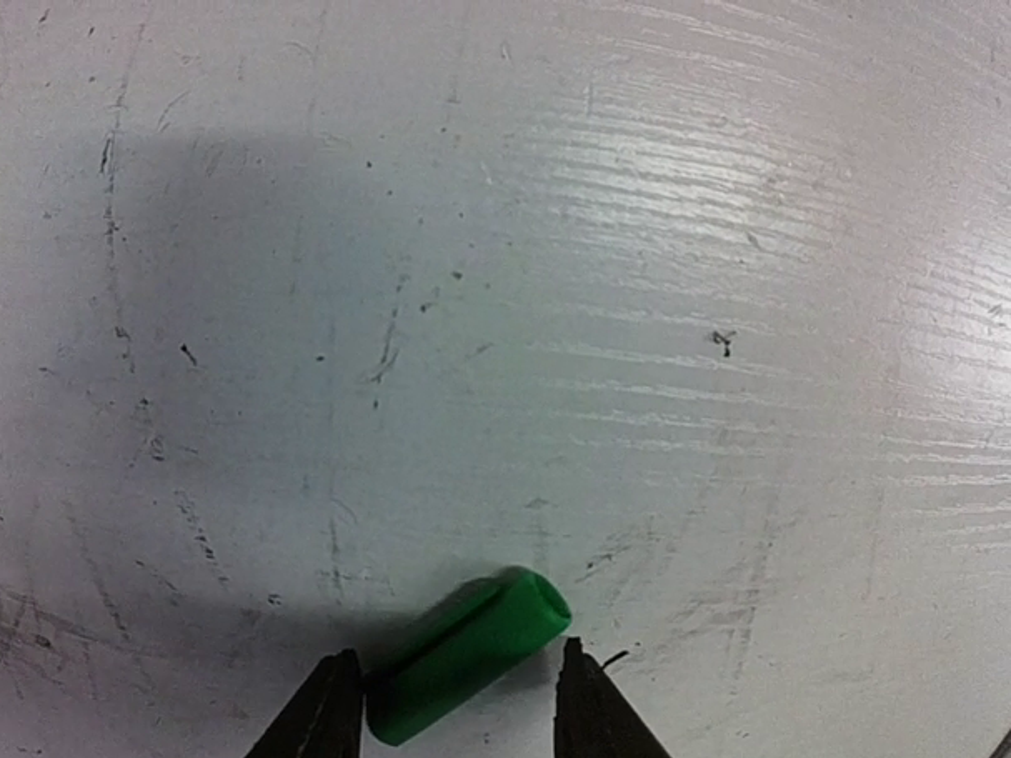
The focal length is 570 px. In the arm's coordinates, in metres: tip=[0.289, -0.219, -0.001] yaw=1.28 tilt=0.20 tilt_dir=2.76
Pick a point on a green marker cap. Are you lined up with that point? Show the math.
Green marker cap: pixel (502, 617)
Going straight down, the gripper lands at: (465, 676)
Gap right in the image ≈ 0.006 m
Gap up in the image ≈ 0.015 m
Image right, in the arm's axes = (cos(yaw), sin(yaw)) = (cos(1.28), sin(1.28)) = (0.287, 0.958)
Image up, in the arm's axes = (-sin(yaw), cos(yaw)) = (-0.958, 0.287)
Move = gap right × image right + gap up × image up = 0.006 × (0.287, 0.958) + 0.015 × (-0.958, 0.287) = (-0.013, 0.010) m
New position = tip + move = (0.289, -0.219) + (-0.013, 0.010) = (0.276, -0.209) m
Distance to move = √((-0.013)² + 0.010²) = 0.016 m
Lined up (within 0.02 m)? 0.016 < 0.02, so yes
